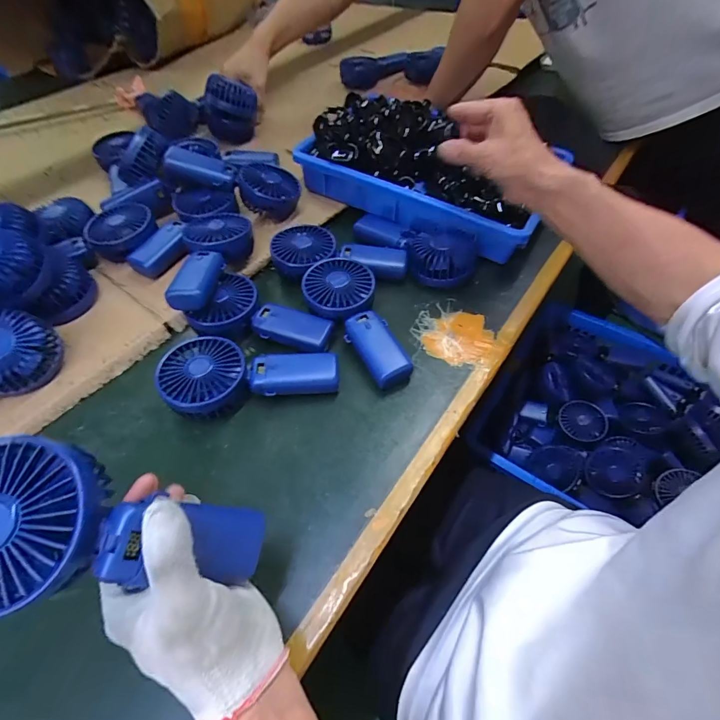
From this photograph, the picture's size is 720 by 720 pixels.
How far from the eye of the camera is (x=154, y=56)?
1072mm

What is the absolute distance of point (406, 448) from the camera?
1.283 feet

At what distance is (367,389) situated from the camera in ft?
1.41

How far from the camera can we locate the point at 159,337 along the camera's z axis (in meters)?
0.47

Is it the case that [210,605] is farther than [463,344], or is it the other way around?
[463,344]

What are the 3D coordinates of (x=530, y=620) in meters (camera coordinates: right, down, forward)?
(0.154, 0.236, 0.353)

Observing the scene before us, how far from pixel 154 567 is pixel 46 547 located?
0.06 metres

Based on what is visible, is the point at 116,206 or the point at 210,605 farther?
the point at 116,206

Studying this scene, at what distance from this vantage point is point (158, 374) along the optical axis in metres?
0.40

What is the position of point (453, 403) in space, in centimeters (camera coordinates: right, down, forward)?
(9.9, 4.6, 41.5)

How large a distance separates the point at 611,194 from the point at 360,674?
0.60 metres

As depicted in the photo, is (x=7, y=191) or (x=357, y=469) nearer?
(x=357, y=469)

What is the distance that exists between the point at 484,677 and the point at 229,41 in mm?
1306

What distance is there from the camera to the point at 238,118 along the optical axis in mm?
718

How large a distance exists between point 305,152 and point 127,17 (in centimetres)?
88.1

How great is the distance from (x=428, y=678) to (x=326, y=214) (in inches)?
23.68

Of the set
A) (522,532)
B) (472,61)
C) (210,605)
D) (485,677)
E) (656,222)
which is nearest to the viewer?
(210,605)

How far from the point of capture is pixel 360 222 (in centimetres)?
56.5

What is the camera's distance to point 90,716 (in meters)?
0.27

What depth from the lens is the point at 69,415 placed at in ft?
1.38

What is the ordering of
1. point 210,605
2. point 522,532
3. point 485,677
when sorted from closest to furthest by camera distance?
point 210,605, point 485,677, point 522,532

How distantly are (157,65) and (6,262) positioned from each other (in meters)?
1.01

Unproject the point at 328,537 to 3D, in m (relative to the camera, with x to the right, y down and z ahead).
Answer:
(-0.028, 0.156, 0.344)
